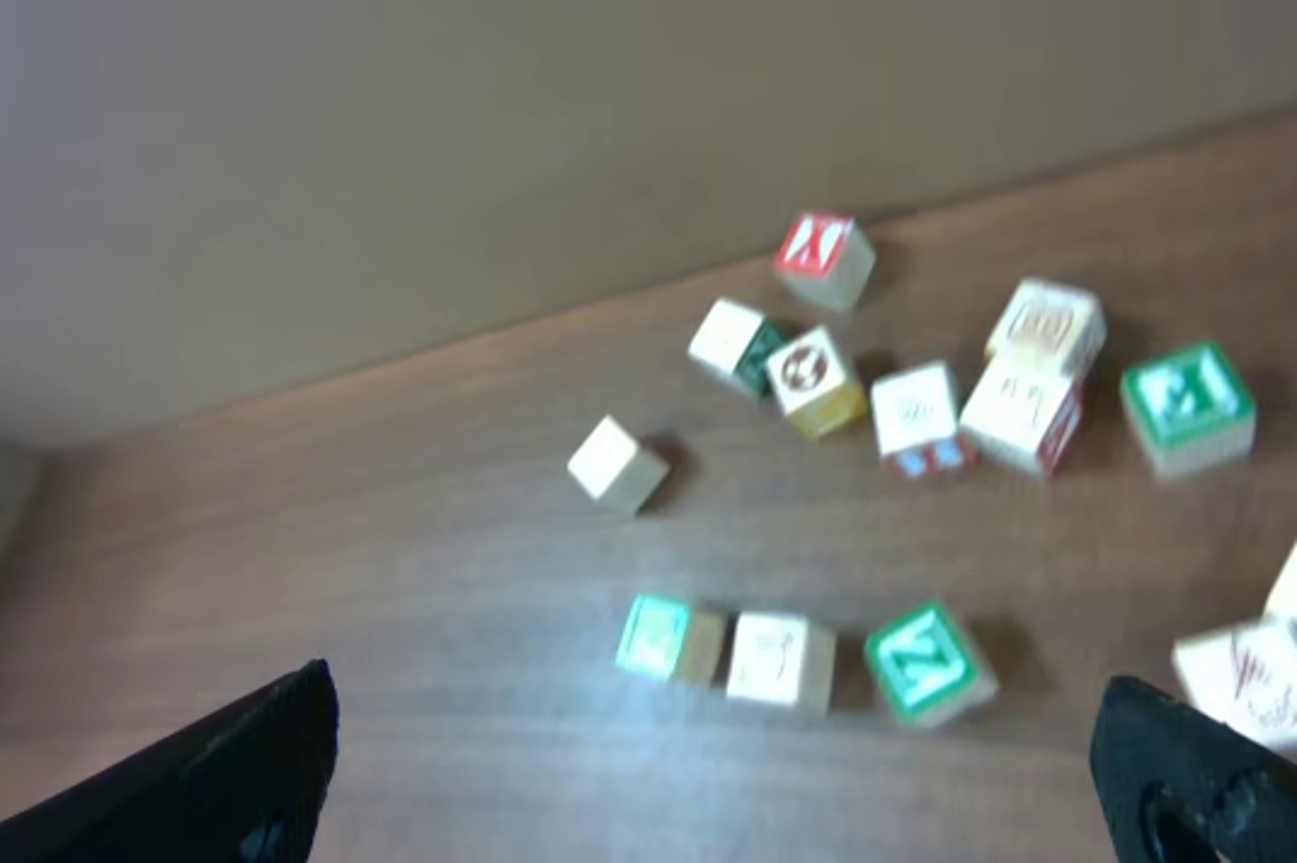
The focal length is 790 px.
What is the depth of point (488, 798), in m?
0.36
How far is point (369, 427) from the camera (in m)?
0.53
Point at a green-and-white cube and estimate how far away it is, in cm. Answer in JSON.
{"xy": [1189, 401], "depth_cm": 24.8}
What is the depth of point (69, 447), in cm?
76.5
